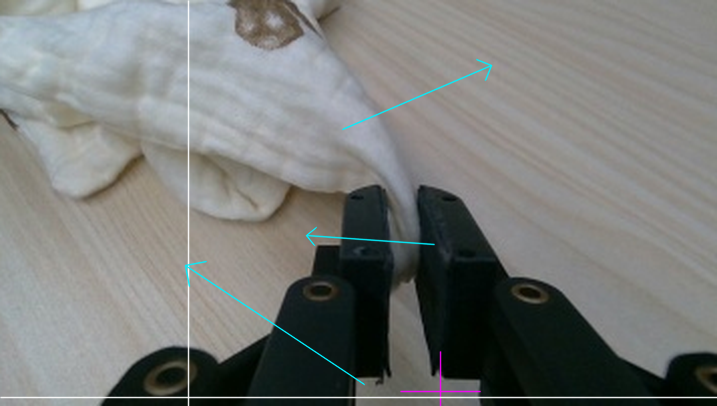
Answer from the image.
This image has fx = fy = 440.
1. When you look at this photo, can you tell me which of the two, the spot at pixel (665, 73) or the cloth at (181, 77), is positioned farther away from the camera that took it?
The spot at pixel (665, 73)
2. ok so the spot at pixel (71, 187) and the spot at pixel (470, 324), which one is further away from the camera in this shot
The spot at pixel (71, 187)
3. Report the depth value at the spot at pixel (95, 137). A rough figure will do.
15cm
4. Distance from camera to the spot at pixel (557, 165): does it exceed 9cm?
Yes
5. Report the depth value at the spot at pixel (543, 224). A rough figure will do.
15cm
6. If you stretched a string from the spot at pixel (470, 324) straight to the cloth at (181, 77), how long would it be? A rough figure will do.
9cm
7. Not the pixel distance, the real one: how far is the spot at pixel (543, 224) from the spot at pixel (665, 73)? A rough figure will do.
10cm
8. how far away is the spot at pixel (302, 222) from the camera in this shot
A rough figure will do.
15cm
